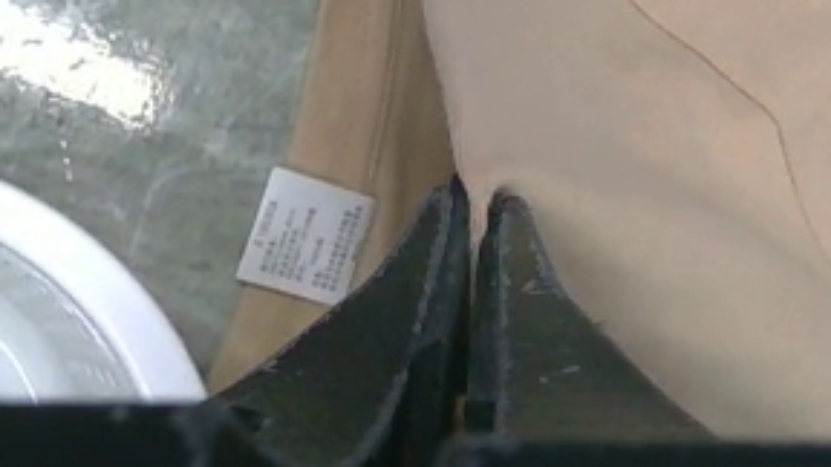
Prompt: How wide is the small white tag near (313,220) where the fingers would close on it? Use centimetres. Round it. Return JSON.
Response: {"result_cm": 3}

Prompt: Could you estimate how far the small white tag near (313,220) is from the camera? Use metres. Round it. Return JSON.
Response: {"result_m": 0.31}

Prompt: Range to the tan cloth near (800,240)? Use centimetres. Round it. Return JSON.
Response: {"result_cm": 32}

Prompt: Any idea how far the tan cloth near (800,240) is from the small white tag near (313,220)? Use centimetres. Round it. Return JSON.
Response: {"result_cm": 14}

